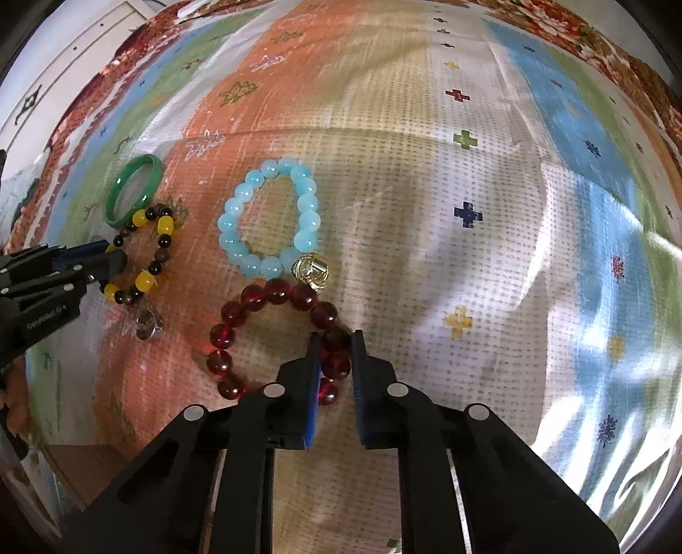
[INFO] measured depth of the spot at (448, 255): 121 mm
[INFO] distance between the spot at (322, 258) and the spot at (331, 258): 5 mm
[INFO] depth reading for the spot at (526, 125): 138 mm
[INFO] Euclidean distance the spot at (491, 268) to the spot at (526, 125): 134 mm
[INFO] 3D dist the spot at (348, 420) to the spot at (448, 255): 92 mm
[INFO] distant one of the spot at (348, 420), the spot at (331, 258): The spot at (331, 258)
